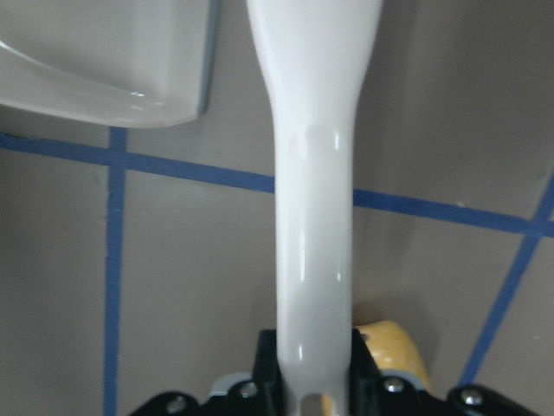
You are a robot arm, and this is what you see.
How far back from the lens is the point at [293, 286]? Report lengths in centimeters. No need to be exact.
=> About 12 cm.
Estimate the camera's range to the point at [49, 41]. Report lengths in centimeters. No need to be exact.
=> About 19 cm.
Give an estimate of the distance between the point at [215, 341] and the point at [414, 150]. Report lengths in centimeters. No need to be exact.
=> About 17 cm.
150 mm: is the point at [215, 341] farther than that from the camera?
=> Yes.
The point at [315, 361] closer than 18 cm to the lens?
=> Yes.
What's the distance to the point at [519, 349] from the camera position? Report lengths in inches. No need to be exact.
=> About 10 in.
